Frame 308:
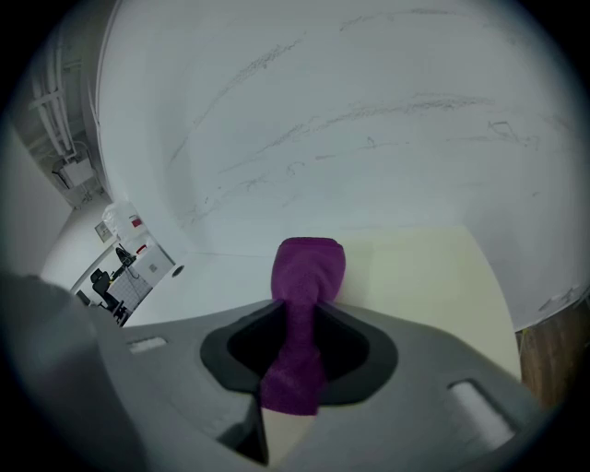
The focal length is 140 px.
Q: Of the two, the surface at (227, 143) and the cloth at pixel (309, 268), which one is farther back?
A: The surface at (227, 143).
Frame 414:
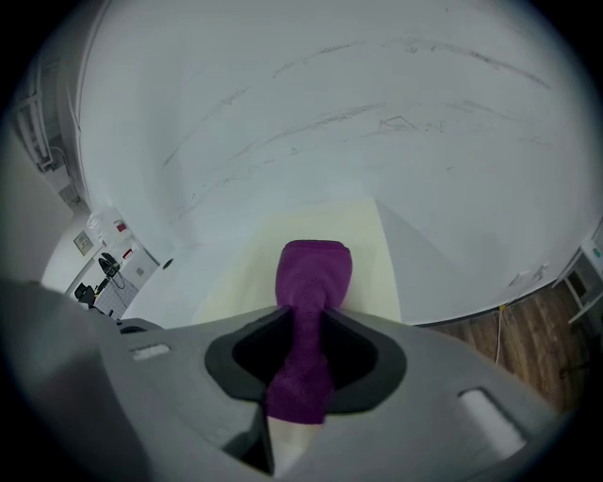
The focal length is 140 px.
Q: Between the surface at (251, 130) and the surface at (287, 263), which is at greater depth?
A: The surface at (251, 130).
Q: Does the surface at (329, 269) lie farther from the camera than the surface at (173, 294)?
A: No.
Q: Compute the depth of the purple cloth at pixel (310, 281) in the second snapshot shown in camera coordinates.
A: 11.4 centimetres.
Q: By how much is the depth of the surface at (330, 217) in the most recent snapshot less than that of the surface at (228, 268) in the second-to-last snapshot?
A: 11.4 centimetres.
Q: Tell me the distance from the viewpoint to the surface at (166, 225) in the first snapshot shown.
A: 54.4 centimetres.
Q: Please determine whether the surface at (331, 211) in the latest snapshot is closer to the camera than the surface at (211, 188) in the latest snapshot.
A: Yes.
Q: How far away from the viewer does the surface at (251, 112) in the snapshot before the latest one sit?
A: 14.8 centimetres.
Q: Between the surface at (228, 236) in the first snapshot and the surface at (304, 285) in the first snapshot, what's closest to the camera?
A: The surface at (304, 285) in the first snapshot.
